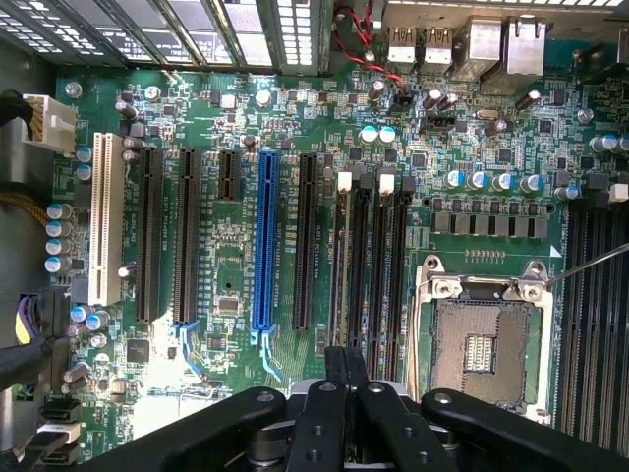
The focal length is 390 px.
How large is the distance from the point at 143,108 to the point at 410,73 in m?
0.141

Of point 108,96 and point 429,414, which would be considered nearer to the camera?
point 429,414

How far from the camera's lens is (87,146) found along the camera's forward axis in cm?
20.2

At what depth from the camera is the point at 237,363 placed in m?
0.206

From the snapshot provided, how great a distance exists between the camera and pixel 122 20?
0.158 meters

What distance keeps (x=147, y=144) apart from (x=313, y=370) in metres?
0.148

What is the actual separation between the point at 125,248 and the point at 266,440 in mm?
147

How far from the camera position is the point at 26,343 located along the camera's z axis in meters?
0.157

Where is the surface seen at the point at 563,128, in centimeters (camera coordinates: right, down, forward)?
(13.3, -6.0, 20.3)

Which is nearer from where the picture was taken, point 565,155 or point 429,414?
point 429,414

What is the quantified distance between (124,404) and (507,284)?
21.4 cm

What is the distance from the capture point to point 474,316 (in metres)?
0.203

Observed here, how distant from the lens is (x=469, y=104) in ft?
0.665

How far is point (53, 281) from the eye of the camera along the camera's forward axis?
204 mm

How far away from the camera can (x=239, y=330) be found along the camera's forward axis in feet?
0.675

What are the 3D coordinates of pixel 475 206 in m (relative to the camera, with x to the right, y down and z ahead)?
(0.085, -0.018, 0.203)

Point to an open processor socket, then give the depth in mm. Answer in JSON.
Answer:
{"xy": [483, 345], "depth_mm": 204}
